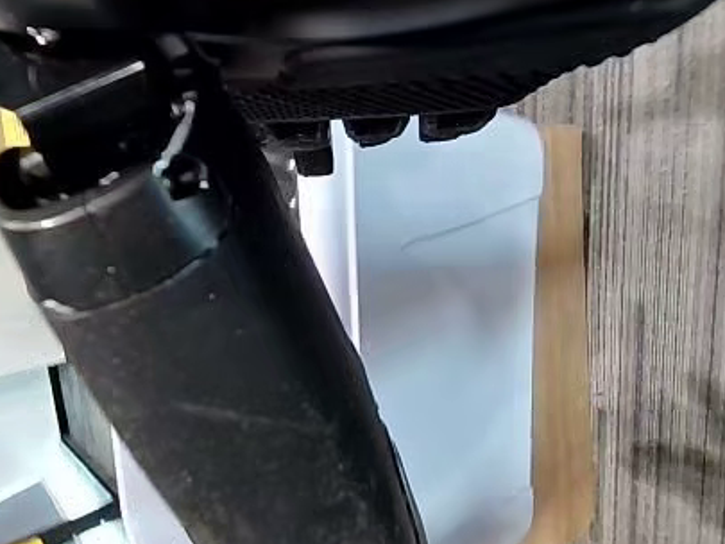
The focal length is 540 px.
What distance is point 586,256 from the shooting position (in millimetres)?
697

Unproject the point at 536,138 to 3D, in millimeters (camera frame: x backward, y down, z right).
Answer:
(-606, -145, 188)

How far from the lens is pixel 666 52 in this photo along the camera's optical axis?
59.6 cm

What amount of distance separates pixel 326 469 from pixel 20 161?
0.065 metres

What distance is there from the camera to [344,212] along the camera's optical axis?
14.40 inches

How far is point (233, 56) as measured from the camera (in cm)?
6.3

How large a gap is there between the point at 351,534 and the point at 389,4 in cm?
8.3

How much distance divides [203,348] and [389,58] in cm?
4.6

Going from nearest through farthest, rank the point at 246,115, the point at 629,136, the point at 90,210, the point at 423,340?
1. the point at 90,210
2. the point at 246,115
3. the point at 423,340
4. the point at 629,136

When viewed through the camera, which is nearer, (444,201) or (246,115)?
(246,115)

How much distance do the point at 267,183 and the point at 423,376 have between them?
397 mm

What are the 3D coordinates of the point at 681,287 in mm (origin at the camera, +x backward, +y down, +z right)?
(-632, 17, 348)

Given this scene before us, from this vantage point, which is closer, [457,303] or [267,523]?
[267,523]

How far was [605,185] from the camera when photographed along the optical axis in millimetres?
663

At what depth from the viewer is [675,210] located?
24.42 inches

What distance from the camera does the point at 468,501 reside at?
54.6 cm

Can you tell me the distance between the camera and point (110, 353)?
0.072 m

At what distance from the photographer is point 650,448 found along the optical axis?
2.253ft

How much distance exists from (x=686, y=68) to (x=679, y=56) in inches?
0.61

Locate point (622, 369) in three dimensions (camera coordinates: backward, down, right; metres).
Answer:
(-0.693, 0.119, 0.312)

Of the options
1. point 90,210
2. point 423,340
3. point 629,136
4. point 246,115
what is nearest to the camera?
point 90,210

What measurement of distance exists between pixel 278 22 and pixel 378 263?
339 mm
